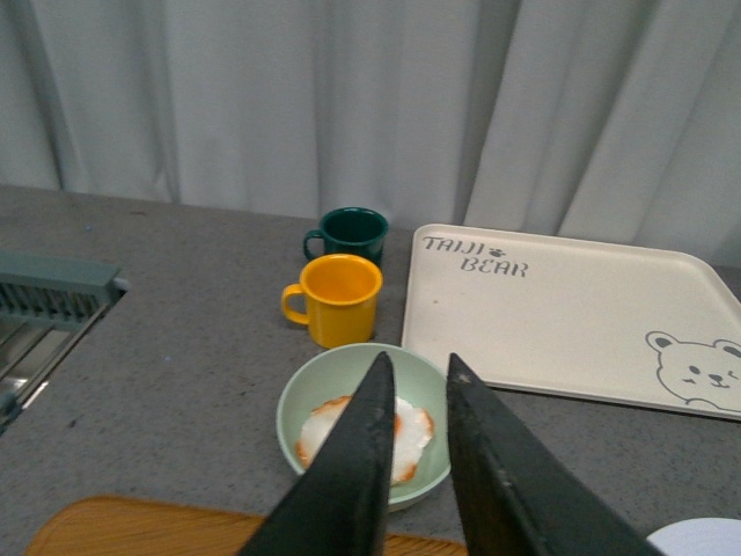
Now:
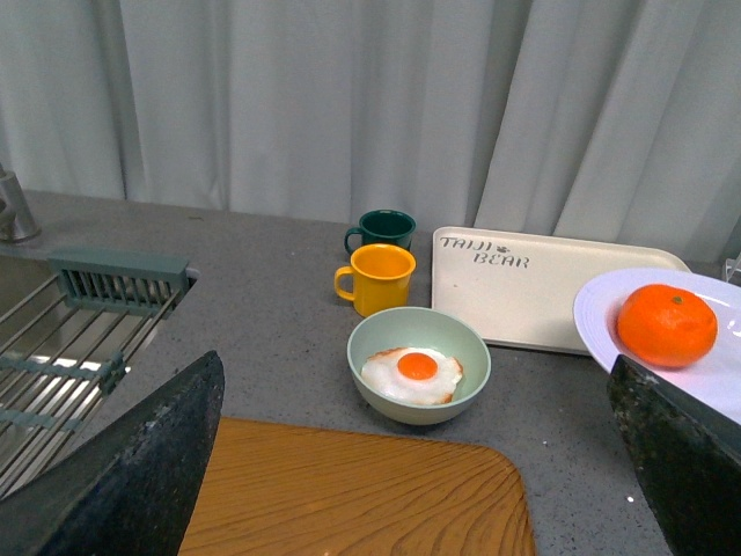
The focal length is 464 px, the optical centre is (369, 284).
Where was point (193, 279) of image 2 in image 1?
[123, 292]
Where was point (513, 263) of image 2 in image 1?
[508, 271]
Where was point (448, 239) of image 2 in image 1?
[432, 239]
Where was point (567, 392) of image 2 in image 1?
[569, 452]
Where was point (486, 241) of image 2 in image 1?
[478, 242]
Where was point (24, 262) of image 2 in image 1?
out of view
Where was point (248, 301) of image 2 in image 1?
[181, 323]
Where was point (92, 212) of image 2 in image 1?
[18, 206]
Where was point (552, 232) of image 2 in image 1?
[557, 231]
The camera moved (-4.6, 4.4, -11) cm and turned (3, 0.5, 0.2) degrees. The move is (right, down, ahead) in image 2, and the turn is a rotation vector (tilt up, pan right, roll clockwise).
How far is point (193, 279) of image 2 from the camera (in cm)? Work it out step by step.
In image 1: (123, 292)
Lens distortion: small
Corrected for the turn = (123, 292) rotated by (-3, -0.5, -0.2) degrees = (117, 317)
Shift in x = 117 - 193 = -76 px
Pixels from centre = 117 - 369 = -252 px
Depth = (focal length * move right - pixels from centre * move ahead) / shift = (464 * (-4.6) - (-252) * (-11)) / (-76) = (-2134.4 - 2772) / (-76) = -4906.4 / (-76) = 64.6 cm
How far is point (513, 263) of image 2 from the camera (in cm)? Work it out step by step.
In image 1: (508, 271)
Lens distortion: small
Corrected for the turn = (508, 271) rotated by (-3, -0.5, -0.2) degrees = (504, 295)
Shift in y = 295 - 263 = 32 px
Pixels from centre = 295 - 284 = 11 px
Depth = (focal length * move down - pixels from centre * move ahead) / shift = (464 * 4.4 - 11 * (-11)) / 32 = (2041.6 - (-121)) / 32 = 2162.6 / 32 = 67.6 cm
